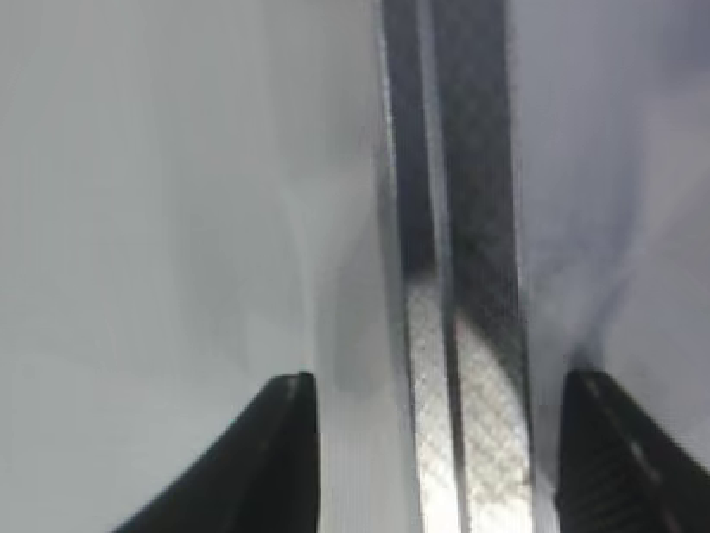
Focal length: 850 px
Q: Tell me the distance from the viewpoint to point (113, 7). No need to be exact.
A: 5 in
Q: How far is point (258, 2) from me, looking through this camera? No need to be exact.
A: 5 in
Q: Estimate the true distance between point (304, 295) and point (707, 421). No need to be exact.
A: 3 in
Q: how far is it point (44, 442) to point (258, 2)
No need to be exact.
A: 4 in
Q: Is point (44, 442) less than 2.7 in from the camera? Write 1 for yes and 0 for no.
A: 0
